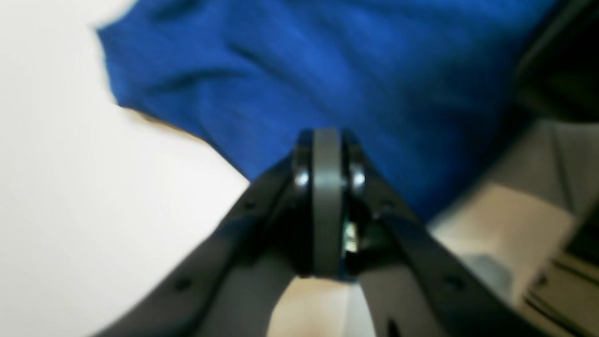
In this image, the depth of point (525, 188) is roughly 156 millimetres.
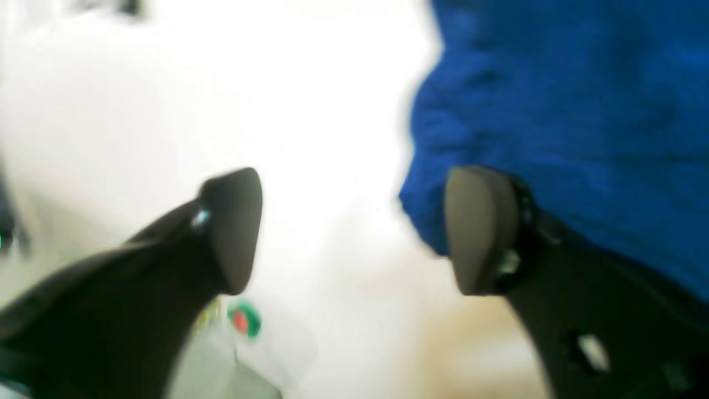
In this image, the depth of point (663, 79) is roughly 130 millimetres.
